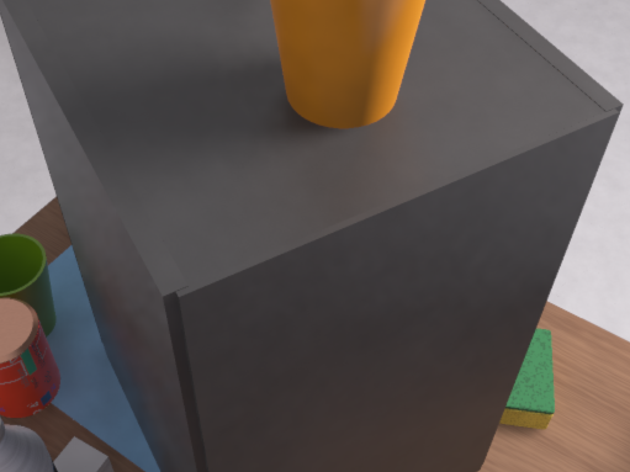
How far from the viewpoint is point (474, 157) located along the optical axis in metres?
0.45

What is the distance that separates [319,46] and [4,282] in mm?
608

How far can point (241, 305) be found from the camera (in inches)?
16.34

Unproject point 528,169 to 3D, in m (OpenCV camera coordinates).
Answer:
(0.117, -0.036, 0.465)

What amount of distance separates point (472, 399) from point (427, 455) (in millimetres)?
73

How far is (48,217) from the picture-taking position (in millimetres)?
1019

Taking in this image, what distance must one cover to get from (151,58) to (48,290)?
1.462 ft

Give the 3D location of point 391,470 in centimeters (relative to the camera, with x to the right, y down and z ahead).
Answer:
(6.2, 19.1, 69.5)

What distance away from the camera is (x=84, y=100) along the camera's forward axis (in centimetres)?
46.9

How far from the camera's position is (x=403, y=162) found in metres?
0.44

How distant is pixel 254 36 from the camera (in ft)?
1.67

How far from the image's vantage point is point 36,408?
0.84 meters

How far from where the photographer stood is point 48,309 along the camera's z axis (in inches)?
34.86

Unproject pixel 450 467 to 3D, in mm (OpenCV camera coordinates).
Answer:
(122, 209, 771)

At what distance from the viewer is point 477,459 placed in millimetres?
795
